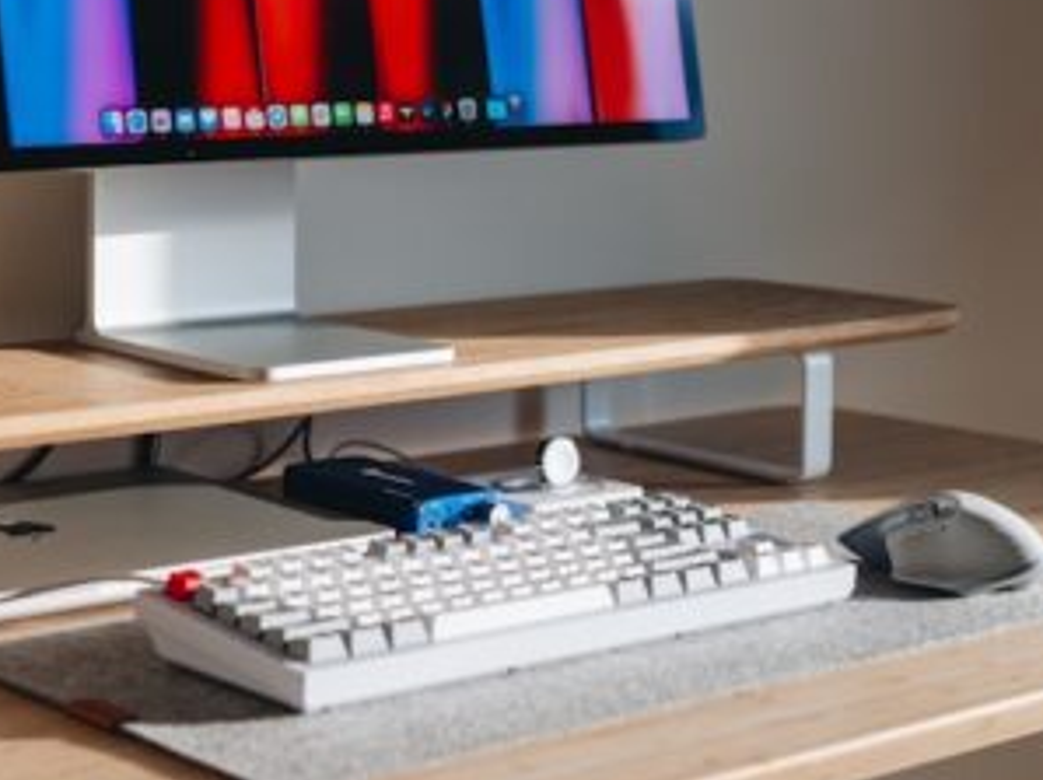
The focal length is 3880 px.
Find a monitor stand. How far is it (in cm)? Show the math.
Pixel: (218, 278)
Edges: (92, 211), (449, 362)
Size in the image = sqrt((449 - 92)^2 + (362 - 211)^2) = 388 px
Physical size: about 21.8 cm
Depth = focal length * physical size / size in the image = 3880 * 21.8 / 388 = 218.0 cm
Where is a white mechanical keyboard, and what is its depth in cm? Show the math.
Pixel: (481, 592)
Edges: (152, 634), (845, 557)
Size in the image = sqrt((845 - 152)^2 + (634 - 557)^2) = 697 px
Physical size: about 34.3 cm
Depth = focal length * physical size / size in the image = 3880 * 34.3 / 697 = 190.9 cm
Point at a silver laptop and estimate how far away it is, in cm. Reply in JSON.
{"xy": [1, 550], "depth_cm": 206.6}
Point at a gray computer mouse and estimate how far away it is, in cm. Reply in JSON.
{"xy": [953, 543], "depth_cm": 202.3}
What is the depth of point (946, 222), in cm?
279.0
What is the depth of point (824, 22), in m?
2.703
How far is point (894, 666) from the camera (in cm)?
190.3
